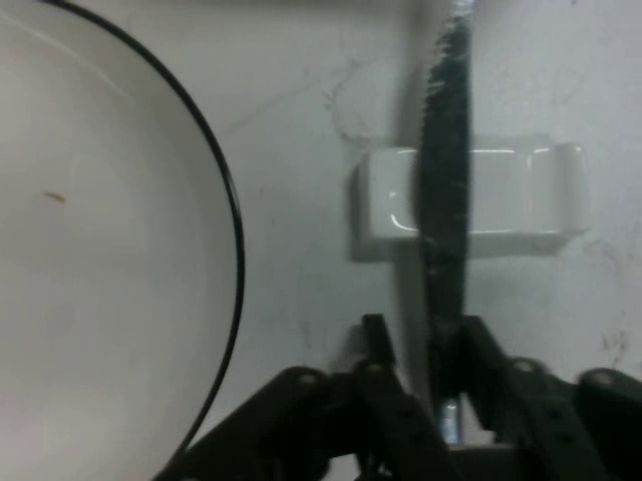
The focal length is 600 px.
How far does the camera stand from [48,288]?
19.7cm

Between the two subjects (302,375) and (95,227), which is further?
(95,227)

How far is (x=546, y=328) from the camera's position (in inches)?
7.93

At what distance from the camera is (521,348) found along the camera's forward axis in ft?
0.658

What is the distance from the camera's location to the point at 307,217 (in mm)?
204

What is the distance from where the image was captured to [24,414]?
0.632ft

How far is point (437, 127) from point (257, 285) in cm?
7.8

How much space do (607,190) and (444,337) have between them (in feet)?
0.255

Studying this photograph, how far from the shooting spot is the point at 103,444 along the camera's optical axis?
0.192m

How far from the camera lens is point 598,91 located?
211mm

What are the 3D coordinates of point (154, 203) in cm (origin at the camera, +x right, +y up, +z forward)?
(-5.5, 1.2, 20.0)

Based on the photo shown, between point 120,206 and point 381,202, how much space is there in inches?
3.36

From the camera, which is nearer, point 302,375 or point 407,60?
point 302,375

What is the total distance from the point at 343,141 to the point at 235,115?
0.038m

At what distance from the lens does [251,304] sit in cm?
20.0

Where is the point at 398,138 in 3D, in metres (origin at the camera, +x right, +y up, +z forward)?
(0.026, 0.035, 0.208)

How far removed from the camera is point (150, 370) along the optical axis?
195 mm

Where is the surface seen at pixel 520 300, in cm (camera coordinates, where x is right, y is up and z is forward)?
(6.6, -2.0, 20.2)

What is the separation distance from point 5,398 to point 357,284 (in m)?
0.117
